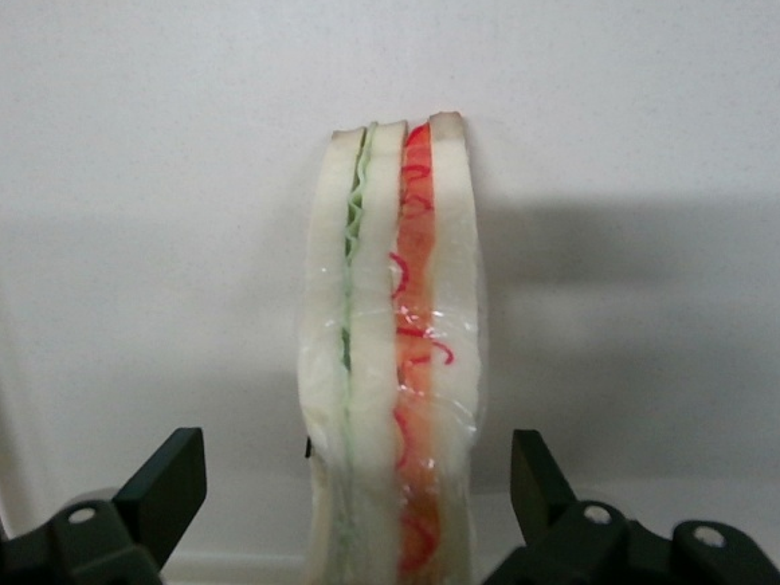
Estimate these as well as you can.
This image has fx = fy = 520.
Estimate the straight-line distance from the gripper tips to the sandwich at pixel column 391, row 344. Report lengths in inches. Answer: ~1.7 in
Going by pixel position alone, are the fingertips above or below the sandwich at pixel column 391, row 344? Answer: below
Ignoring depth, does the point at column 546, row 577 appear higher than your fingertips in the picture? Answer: no
